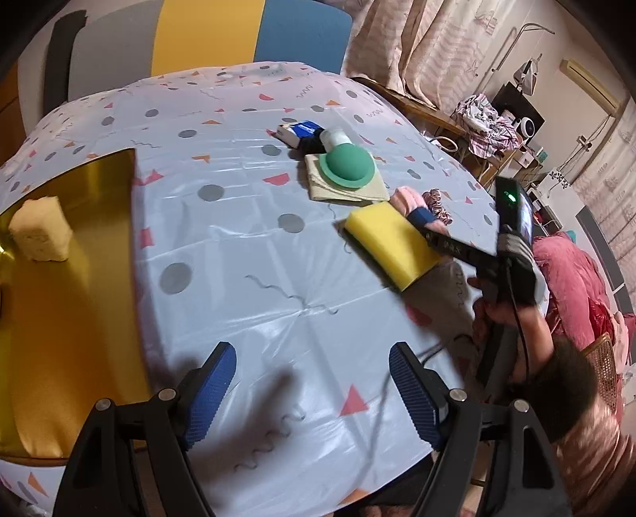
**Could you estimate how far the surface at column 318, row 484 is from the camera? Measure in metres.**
Roughly 0.135 m.

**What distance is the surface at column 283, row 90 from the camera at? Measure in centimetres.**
Looks like 46.8 cm.

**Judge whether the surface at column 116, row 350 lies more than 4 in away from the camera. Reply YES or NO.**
YES

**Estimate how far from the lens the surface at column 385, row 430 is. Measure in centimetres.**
17.0 cm from the camera.

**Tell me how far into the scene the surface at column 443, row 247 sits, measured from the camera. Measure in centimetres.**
22.3 cm, roughly.

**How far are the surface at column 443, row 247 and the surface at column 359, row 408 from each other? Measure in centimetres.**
approx 17.4 cm

